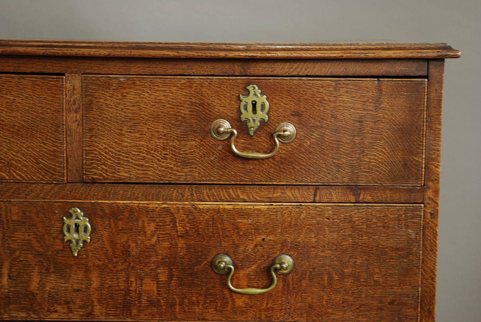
Estimate how far from the lens the brass hardware at (x=277, y=136) is. (in metres) Tell me briefly.
About 1.000 m from the camera.
Find the depth of the top drawer at (x=311, y=104). (in metres) Tell me briefly.
About 0.994 m.
the depth at the ornate keyhole plate at (x=253, y=107), in metres? Tell me briefly.
Around 1.003 m.
Between the ornate keyhole plate at (x=253, y=107) and the brass hardware at (x=277, y=136), what's the distance, in metres? Tell me briefly.
Looks like 0.051 m.
What's the z-distance of point (x=197, y=150) from the camera, in metres? Tell me briefly.
Its depth is about 1.006 m.
What distance is point (x=311, y=273) from the camera at, in metres? Tell me briefly.
It's roughly 1.020 m from the lens.
depth from camera for point (x=83, y=236)
(in metres) Tell me briefly.
1.016 m or so.
